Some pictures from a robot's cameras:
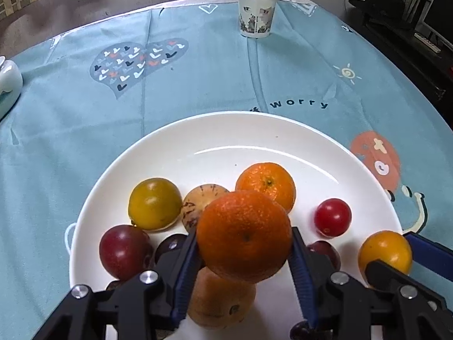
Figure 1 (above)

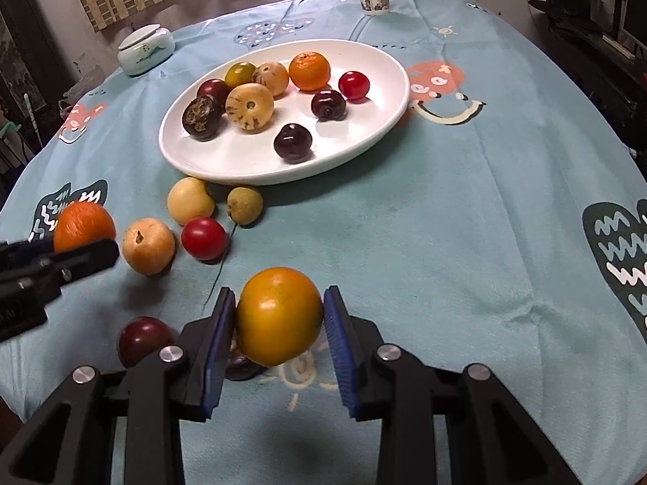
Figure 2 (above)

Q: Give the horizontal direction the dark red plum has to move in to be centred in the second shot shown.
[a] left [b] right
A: b
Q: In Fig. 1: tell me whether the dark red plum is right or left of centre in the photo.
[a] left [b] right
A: a
